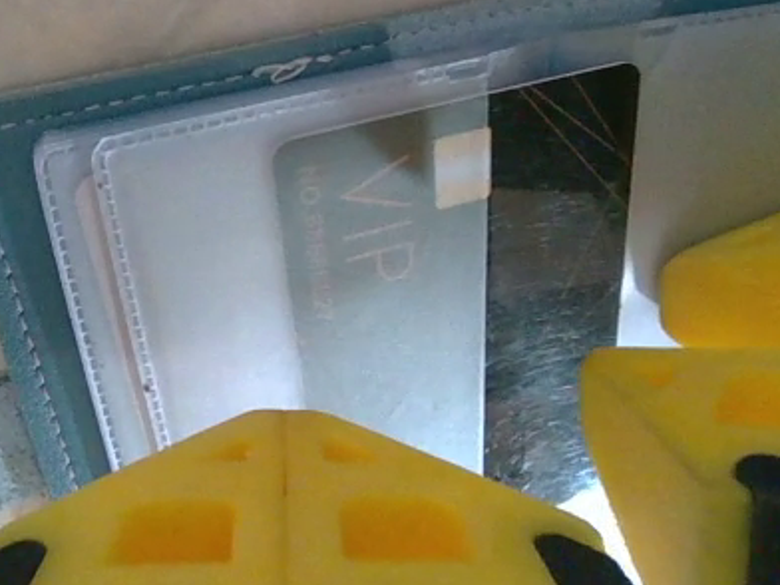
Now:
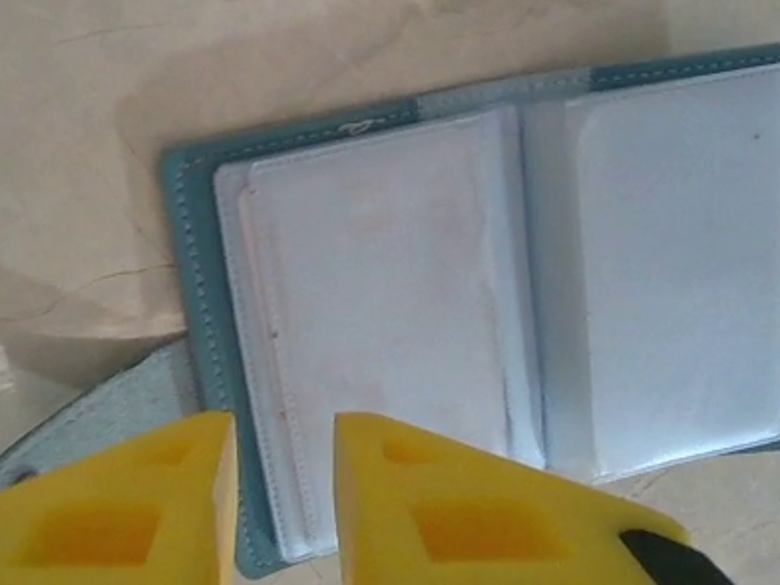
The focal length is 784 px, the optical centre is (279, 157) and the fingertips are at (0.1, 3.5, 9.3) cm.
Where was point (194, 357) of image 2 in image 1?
[20, 411]
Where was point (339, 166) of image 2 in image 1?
[251, 136]
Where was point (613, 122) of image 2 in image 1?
[699, 61]
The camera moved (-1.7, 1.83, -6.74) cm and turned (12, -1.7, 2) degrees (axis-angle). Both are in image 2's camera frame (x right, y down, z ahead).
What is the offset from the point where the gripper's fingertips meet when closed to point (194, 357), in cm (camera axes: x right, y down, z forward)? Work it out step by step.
Same point in image 1: (20, 411)
Lens distortion: small
Corrected for the turn = (20, 411) rotated by (-12, 1.7, -2) degrees = (34, 615)
Disparity in y = 615 - 357 = 258 px
Pixels from centre = 615 - 157 = 458 px
Depth = (focal length * move down - pixels from centre * move ahead) / disparity = (784 * 1.83 - 458 * (-6.74)) / 258 = (1434.72 - (-3086.92)) / 258 = 4521.64 / 258 = 17.5 cm
Right of the camera = (x - centre x) * depth / focal length = (194 - 279) * 17.5 / 784 = -1.9 cm
Down from the camera = (y - centre y) * depth / focal length = (357 - 157) * 17.5 / 784 = 4.5 cm
From the fingertips = (right, down, depth) - fingertips = (-1.9, 4.5, 17.5) - (0.1, 3.5, 9.3) = (-2.0, 1.0, 8.2) cm
Between the fingers? no
